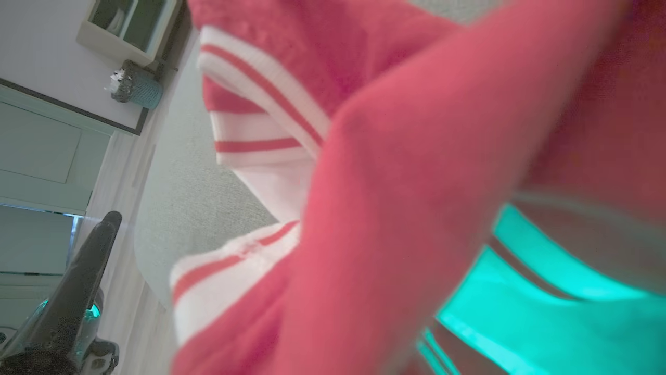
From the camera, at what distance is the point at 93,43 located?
141.0 centimetres

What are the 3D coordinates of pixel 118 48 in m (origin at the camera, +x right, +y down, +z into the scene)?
(-1.244, -0.930, 1.427)

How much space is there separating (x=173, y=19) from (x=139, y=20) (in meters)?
0.195

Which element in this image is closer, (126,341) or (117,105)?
(126,341)

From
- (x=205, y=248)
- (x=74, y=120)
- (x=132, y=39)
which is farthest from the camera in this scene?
(x=74, y=120)

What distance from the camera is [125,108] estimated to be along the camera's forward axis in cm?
164.6

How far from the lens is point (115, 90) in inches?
58.71

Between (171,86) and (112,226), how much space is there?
5.927 ft

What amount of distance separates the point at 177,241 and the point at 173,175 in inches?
3.86

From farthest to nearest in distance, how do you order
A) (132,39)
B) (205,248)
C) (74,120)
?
1. (74,120)
2. (132,39)
3. (205,248)

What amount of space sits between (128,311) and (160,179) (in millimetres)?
1313

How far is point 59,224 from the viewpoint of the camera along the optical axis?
6.976 ft

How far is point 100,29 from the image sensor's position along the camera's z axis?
4.324 feet

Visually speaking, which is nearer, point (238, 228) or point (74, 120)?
point (238, 228)

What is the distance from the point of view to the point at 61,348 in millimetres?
147

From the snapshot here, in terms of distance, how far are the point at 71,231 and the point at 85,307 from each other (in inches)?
117.74

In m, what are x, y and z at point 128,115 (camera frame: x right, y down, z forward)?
(-1.366, -0.619, 1.674)

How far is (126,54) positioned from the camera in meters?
1.469

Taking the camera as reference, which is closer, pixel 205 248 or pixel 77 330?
pixel 77 330

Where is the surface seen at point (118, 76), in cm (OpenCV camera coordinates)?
(-129.4, -79.8, 149.6)

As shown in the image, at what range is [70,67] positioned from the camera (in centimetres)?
141.4

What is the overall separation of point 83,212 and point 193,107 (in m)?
2.770

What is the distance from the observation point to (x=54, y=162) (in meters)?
1.977
